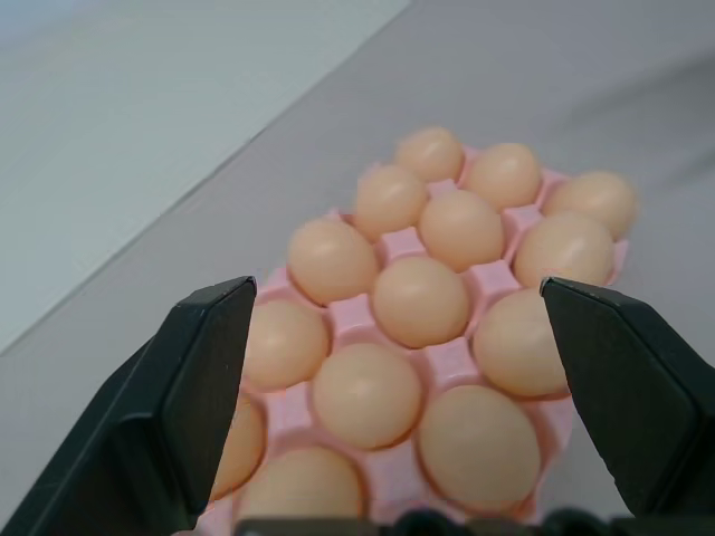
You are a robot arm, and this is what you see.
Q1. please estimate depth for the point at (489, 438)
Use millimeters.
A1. 138 mm

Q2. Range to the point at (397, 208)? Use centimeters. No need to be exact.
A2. 22 cm

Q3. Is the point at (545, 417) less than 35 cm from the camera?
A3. yes

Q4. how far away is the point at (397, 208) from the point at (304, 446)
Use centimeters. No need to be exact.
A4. 12 cm

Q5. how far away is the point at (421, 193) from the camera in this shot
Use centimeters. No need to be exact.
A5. 22 cm

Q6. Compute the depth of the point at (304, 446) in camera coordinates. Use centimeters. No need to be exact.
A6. 15 cm

